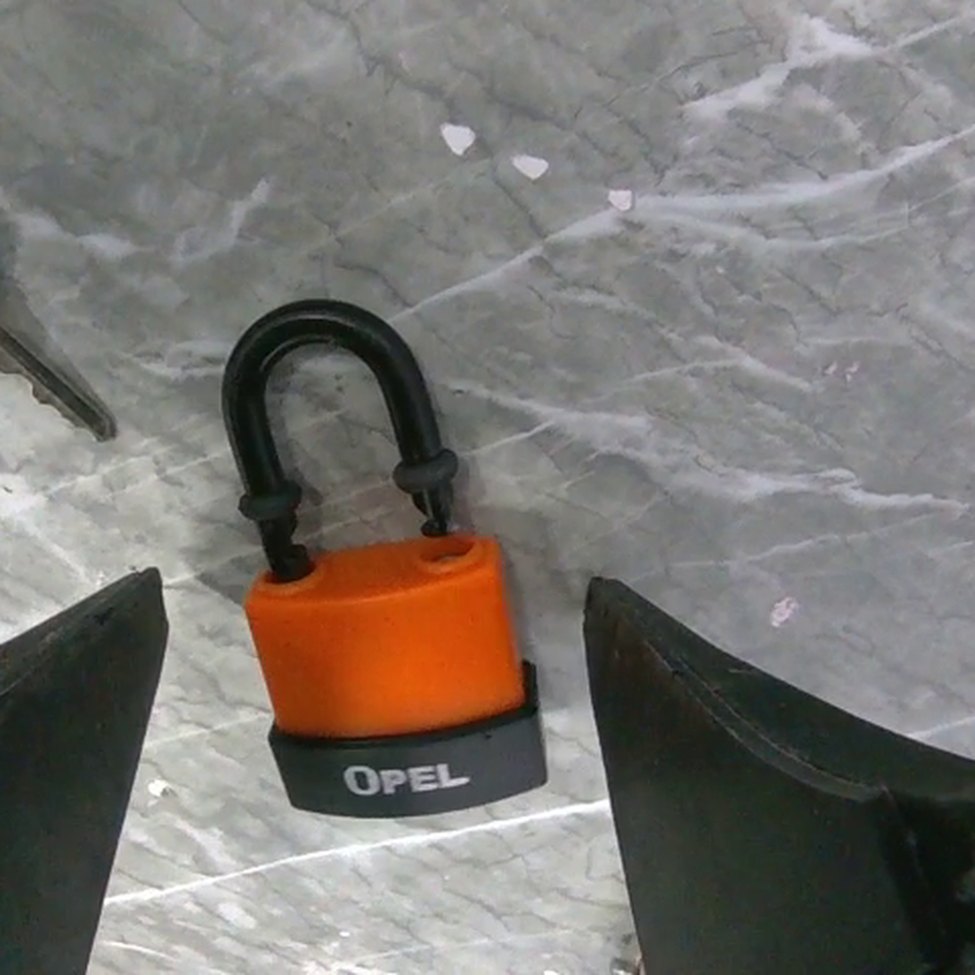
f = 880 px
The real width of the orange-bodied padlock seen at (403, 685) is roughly 39 millimeters.
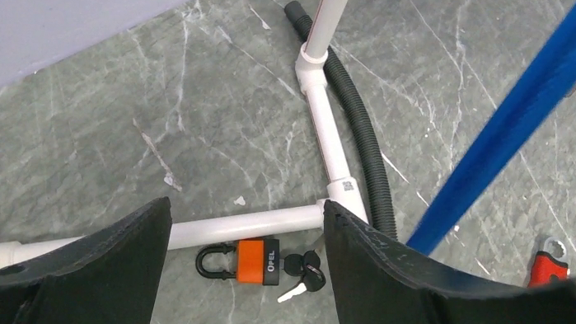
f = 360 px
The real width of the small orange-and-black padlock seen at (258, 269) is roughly 37 millimeters.
